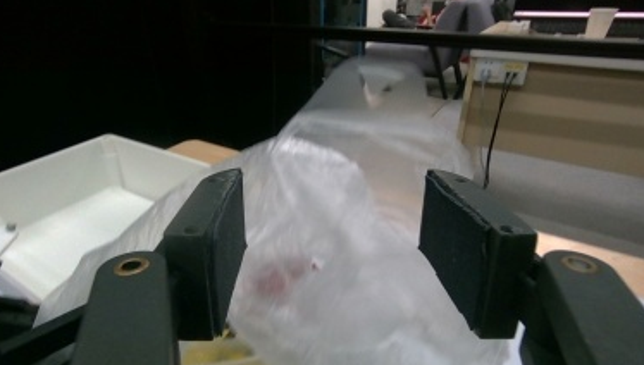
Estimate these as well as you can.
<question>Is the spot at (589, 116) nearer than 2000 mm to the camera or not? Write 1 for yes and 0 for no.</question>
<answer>1</answer>
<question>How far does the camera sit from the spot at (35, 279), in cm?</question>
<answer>Approximately 39 cm.</answer>
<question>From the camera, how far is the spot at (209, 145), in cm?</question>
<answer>Around 75 cm.</answer>
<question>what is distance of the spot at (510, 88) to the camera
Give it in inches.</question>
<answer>Looks like 54 in.</answer>
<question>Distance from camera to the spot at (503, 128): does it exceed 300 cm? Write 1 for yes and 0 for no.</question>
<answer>0</answer>
